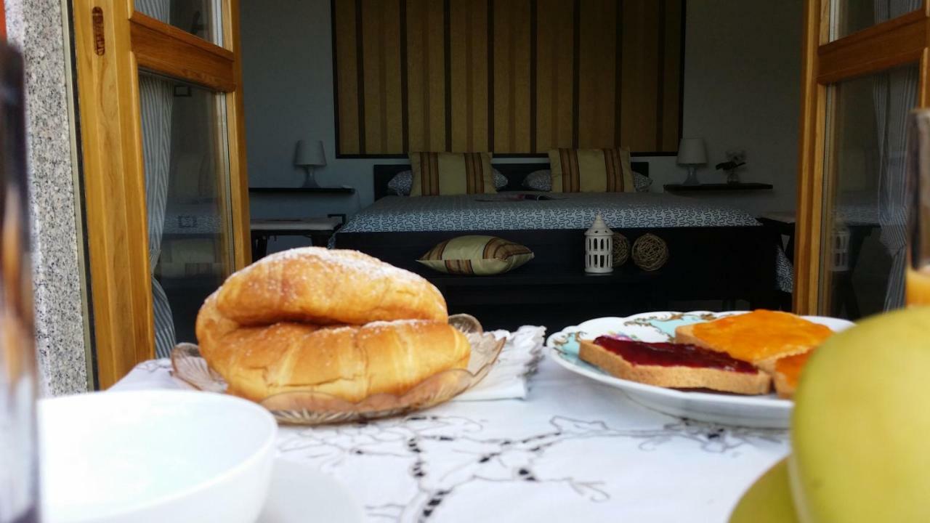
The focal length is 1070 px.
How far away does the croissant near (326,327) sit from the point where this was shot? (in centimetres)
62.8 centimetres.
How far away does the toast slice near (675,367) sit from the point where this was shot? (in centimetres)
62.0 centimetres.
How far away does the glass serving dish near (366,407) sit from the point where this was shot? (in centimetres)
60.3 centimetres.
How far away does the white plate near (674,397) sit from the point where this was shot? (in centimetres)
59.6 centimetres.
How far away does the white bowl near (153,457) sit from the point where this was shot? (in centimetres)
43.8 centimetres.
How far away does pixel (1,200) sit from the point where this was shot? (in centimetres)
30.5 centimetres.
